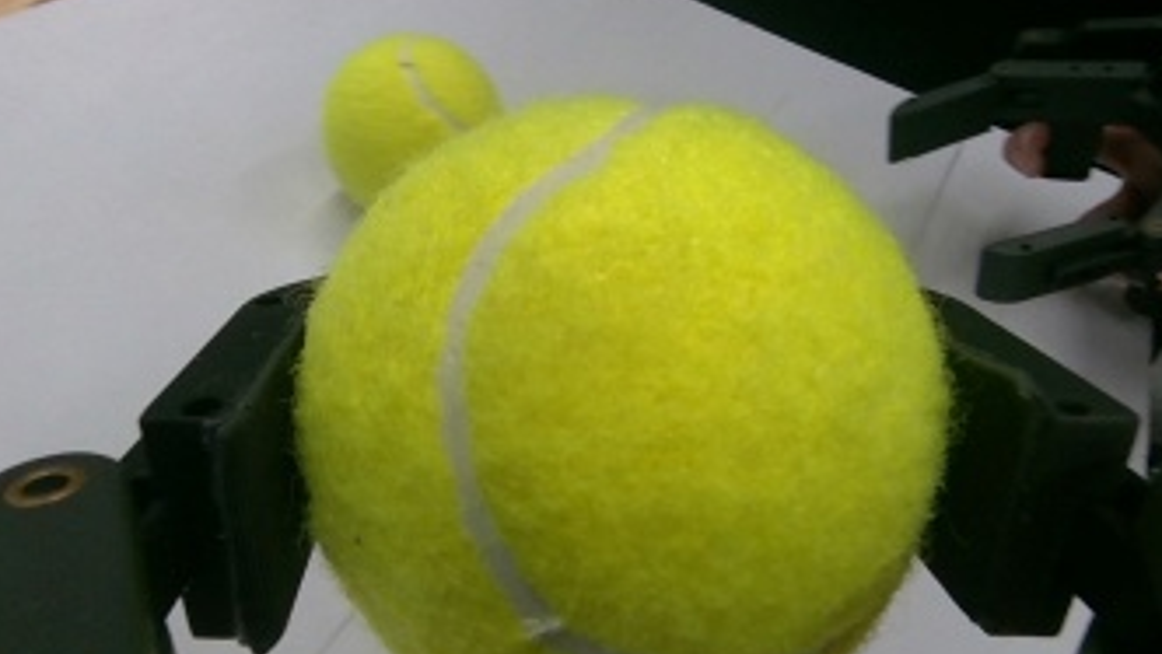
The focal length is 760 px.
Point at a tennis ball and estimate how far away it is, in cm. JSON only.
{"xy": [621, 414], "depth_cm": 6.6}
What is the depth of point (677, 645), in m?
0.07
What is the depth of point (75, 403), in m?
0.22
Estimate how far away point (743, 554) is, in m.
0.07
